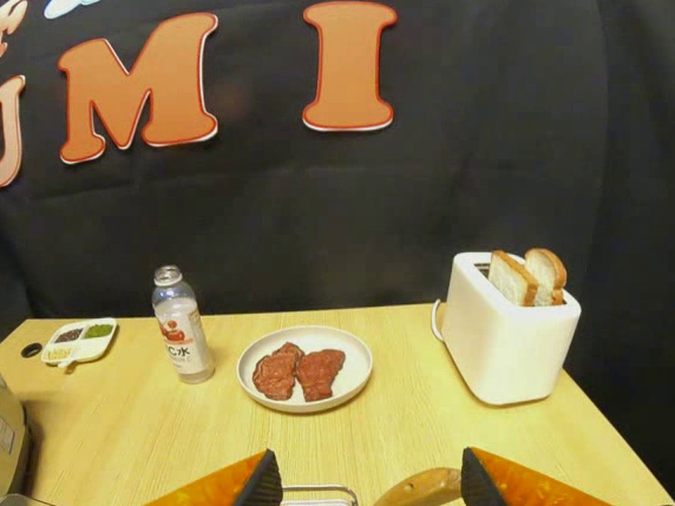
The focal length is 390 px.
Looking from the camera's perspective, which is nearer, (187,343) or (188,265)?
(187,343)

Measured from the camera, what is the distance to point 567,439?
13.24 inches

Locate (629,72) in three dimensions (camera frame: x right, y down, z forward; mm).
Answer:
(592, -461, 528)

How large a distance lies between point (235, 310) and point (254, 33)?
61.6 centimetres

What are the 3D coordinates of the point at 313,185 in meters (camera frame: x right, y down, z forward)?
(-0.044, -0.138, 0.673)

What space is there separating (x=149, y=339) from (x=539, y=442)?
0.675 meters

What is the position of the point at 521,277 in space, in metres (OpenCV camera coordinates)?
(0.210, 0.029, 0.399)

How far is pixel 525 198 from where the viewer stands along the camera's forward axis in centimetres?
69.2

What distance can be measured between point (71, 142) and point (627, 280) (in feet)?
3.912

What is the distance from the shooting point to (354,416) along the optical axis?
1.411ft

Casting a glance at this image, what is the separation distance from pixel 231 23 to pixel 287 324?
2.144 ft

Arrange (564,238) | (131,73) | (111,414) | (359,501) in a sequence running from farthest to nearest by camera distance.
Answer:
(564,238) > (131,73) > (111,414) > (359,501)

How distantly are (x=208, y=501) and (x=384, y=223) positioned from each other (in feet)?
2.110

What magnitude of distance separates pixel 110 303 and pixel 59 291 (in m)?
0.154

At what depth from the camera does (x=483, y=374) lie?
411 millimetres

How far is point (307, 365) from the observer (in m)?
0.527

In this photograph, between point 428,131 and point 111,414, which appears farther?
point 428,131

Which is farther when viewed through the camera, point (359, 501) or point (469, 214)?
point (469, 214)

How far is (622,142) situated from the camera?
599 millimetres

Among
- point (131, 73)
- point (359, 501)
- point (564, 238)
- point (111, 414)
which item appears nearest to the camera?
point (359, 501)

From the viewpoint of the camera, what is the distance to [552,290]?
1.283 feet

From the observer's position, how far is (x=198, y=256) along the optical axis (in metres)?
0.711

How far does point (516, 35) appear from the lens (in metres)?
0.575
